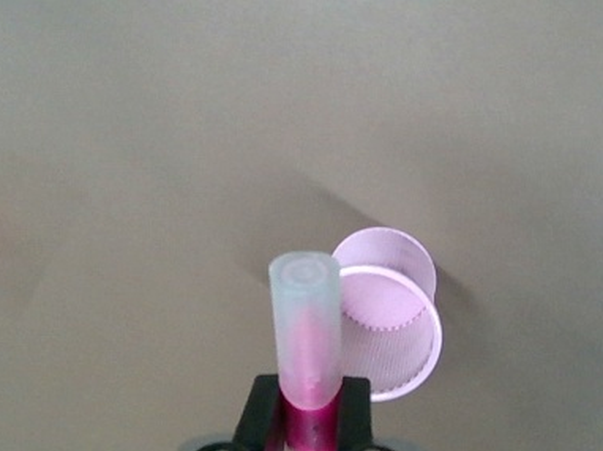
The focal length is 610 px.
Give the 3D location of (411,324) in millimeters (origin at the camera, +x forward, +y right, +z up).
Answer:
(449, 81, -73)

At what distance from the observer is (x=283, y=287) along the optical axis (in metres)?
0.133

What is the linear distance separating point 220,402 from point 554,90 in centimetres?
35.8

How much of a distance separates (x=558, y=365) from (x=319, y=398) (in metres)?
0.363

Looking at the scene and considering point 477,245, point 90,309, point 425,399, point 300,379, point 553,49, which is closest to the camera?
point 300,379

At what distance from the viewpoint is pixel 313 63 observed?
42.7 centimetres

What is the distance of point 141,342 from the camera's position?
0.519 metres

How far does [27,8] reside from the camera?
0.460m

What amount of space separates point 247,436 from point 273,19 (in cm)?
34.7

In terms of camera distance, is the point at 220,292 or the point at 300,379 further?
the point at 220,292

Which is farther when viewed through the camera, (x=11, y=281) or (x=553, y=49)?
(x=11, y=281)

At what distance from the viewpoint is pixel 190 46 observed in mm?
442

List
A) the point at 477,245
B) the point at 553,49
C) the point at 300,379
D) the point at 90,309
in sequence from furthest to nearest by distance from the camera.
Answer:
the point at 90,309, the point at 477,245, the point at 553,49, the point at 300,379

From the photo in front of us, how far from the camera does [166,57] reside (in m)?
0.448

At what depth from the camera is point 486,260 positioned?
43.9cm

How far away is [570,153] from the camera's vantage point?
0.406 m

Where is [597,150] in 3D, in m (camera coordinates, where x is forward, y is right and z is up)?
(0.401, 0.202, 0.051)

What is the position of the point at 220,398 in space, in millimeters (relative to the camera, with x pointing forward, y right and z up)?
(517, -66, -143)

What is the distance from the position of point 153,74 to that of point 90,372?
0.260 meters

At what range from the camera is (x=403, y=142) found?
16.87 inches

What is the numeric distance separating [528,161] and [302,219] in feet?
0.551

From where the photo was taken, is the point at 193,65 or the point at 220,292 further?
the point at 220,292

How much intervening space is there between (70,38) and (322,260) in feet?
1.298
